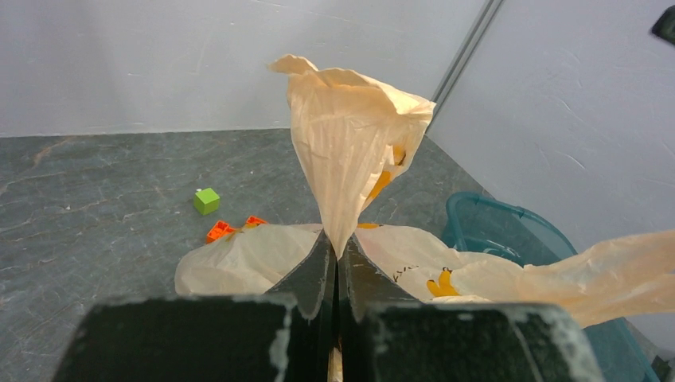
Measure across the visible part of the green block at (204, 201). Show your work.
True size ≈ 3.5 cm
Endpoints: (194, 206), (218, 196)
Size in pixels = √((218 - 194)² + (206 - 196)²) = 26 px
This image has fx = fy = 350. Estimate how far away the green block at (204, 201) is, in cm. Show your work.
Distance = focal length × true size / size in pixels = 350 × 3.5 / 26 = 47.1 cm
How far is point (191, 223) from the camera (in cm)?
46.9
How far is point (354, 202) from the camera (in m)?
0.105
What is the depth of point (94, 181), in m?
0.464
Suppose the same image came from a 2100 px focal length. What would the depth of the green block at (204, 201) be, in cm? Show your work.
Distance = focal length × true size / size in pixels = 2100 × 3.5 / 26 = 282.7 cm
